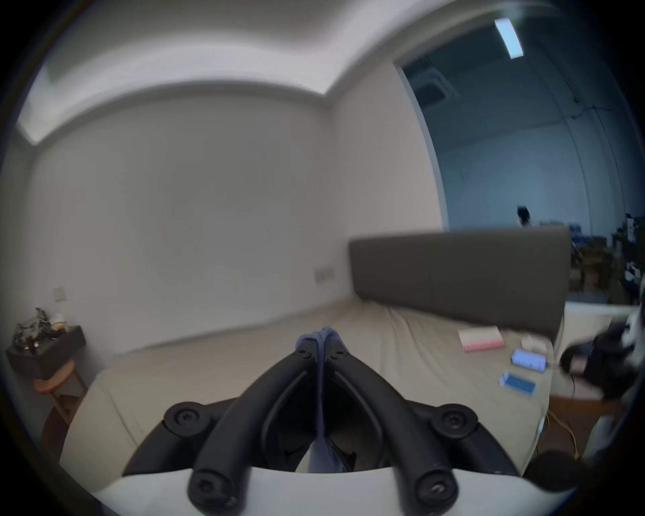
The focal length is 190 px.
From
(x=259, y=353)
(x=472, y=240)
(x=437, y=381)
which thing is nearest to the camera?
(x=437, y=381)

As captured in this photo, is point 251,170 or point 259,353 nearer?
point 259,353

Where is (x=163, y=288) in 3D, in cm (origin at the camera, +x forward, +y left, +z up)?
(90.7, 99.3, -18.0)

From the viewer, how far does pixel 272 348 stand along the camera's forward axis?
2.945 feet

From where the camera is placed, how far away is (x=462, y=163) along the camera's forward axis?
386.7 centimetres

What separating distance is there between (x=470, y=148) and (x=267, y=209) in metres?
5.525

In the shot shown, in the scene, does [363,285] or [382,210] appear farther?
[363,285]

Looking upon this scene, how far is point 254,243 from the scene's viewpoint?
1.225 m

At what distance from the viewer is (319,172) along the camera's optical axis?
1.477 m

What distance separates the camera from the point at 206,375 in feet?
2.133

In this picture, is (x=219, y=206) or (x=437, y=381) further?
(x=219, y=206)

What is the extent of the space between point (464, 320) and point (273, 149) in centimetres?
167.5

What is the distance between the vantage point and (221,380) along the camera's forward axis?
62.5 cm

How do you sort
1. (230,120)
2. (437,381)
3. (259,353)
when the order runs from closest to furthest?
1. (437,381)
2. (259,353)
3. (230,120)

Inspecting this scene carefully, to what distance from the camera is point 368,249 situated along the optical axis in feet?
4.518

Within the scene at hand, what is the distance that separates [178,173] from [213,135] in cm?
37.2

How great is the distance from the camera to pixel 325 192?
1.508m

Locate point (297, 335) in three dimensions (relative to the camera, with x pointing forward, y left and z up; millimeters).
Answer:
(1029, 148, -436)

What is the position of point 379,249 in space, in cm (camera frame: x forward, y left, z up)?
(128.5, -38.7, 6.4)

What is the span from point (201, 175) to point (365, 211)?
1.213m

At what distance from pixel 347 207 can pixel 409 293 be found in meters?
0.875

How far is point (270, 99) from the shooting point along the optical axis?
4.037ft

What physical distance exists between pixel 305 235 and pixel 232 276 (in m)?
0.603
